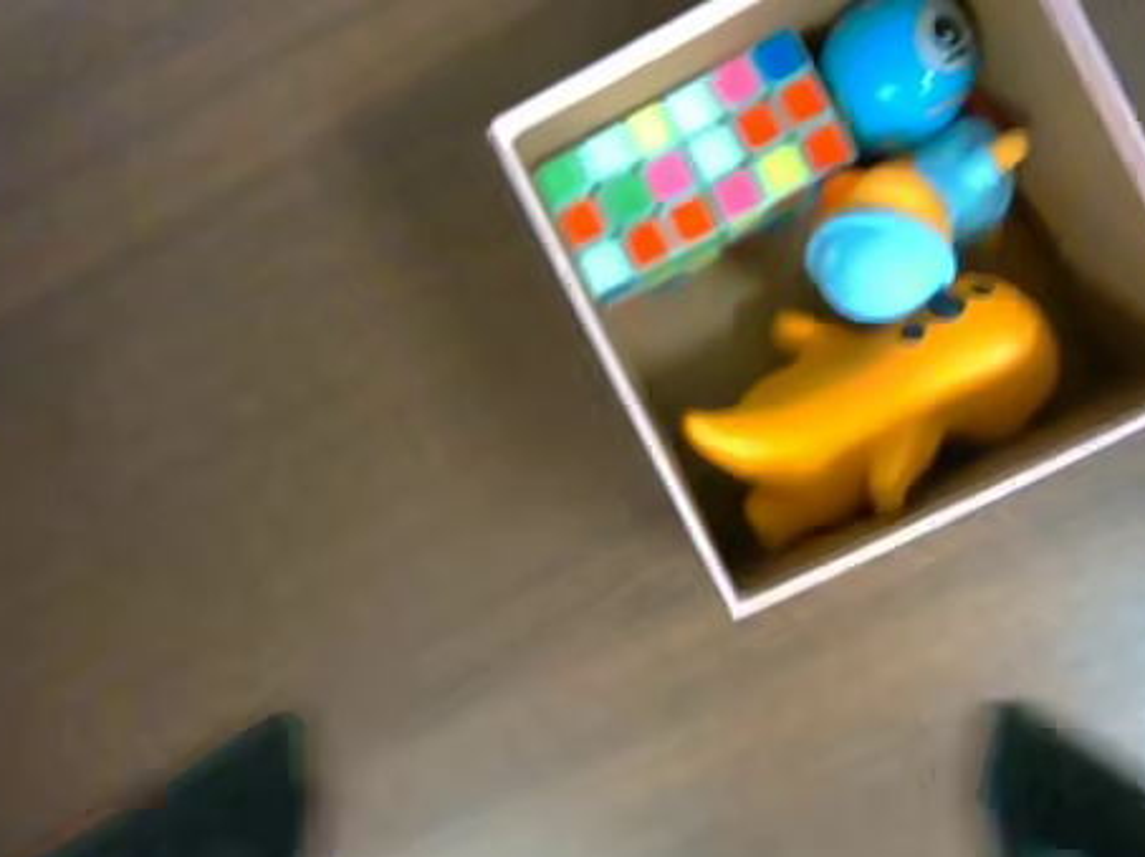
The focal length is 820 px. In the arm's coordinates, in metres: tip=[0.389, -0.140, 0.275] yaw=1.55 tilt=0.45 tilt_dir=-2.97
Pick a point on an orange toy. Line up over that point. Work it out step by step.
Orange toy: at (880, 403)
Spot straight below the gripper: (698, 546)
Gap right in the picture: about 0.067 m
Gap up in the picture: about 0.051 m
Picture right, in the arm's axes = (cos(yaw), sin(yaw)) = (cos(1.55), sin(1.55)) = (0.021, 1.000)
Picture up, in the arm's axes = (-sin(yaw), cos(yaw)) = (-1.000, 0.021)
Move = gap right * picture right + gap up * picture up = 0.067 * (0.021, 1.000) + 0.051 * (-1.000, 0.021) = (-0.050, 0.068) m
Goal = tip + move = (0.389, -0.140) + (-0.050, 0.068) = (0.339, -0.072) m
Length of the move = sqrt((-0.050)^2 + 0.068^2) = 0.084 m
Lined up already (within 0.02 m)? 0.084 >= 0.02, so no
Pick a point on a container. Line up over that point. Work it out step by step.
Container: at (994, 486)
Spot straight below the gripper: (698, 546)
Gap right in the picture: about 0.098 m
Gap up in the picture: about 0.022 m
Picture right, in the arm's axes = (cos(yaw), sin(yaw)) = (cos(1.55), sin(1.55)) = (0.021, 1.000)
Picture up, in the arm's axes = (-sin(yaw), cos(yaw)) = (-1.000, 0.021)
Move = gap right * picture right + gap up * picture up = 0.098 * (0.021, 1.000) + 0.022 * (-1.000, 0.021) = (-0.020, 0.098) m
Goal = tip + move = (0.389, -0.140) + (-0.020, 0.098) = (0.369, -0.042) m
Length of the move = sqrt((-0.020)^2 + 0.098^2) = 0.100 m
Lined up already (within 0.02 m)? 0.100 >= 0.02, so no
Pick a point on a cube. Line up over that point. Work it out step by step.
Cube: at (691, 165)
Spot straight below the gripper: (698, 546)
Gap right in the picture: about -0.005 m
Gap up in the picture: about 0.142 m
Picture right, in the arm's axes = (cos(yaw), sin(yaw)) = (cos(1.55), sin(1.55)) = (0.021, 1.000)
Picture up, in the arm's axes = (-sin(yaw), cos(yaw)) = (-1.000, 0.021)
Move = gap right * picture right + gap up * picture up = -0.005 * (0.021, 1.000) + 0.142 * (-1.000, 0.021) = (-0.142, -0.002) m
Goal = tip + move = (0.389, -0.140) + (-0.142, -0.002) = (0.247, -0.142) m
Length of the move = sqrt((-0.142)^2 + (-0.002)^2) = 0.142 m
Lined up already (within 0.02 m)? 0.142 >= 0.02, so no
